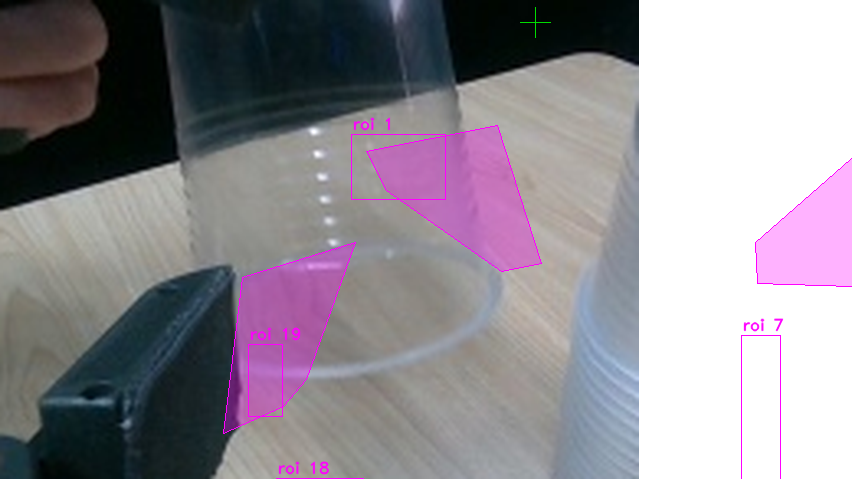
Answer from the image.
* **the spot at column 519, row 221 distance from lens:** 388 mm
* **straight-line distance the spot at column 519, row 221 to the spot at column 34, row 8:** 269 mm
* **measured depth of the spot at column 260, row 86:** 129 mm
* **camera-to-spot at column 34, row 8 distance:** 199 mm
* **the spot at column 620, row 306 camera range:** 161 mm
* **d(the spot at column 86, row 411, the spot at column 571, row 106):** 500 mm
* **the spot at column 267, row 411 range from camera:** 288 mm
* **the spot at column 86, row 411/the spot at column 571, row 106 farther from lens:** the spot at column 571, row 106
